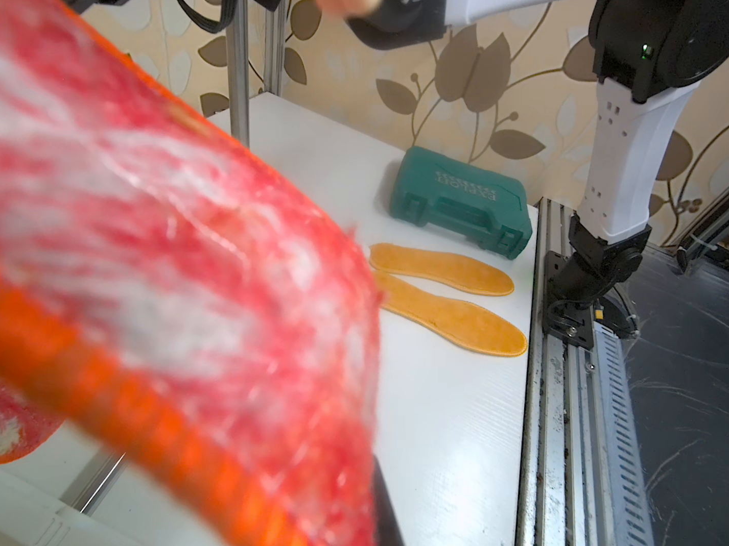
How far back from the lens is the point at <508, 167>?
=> Depth: 80.4 centimeters.
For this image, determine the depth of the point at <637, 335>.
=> 54.7 centimeters from the camera.
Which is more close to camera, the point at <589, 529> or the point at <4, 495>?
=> The point at <4, 495> is the nearer one.
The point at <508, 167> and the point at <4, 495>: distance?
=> I get 89.6 centimeters.
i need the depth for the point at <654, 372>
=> I'd say 50.2 centimeters.
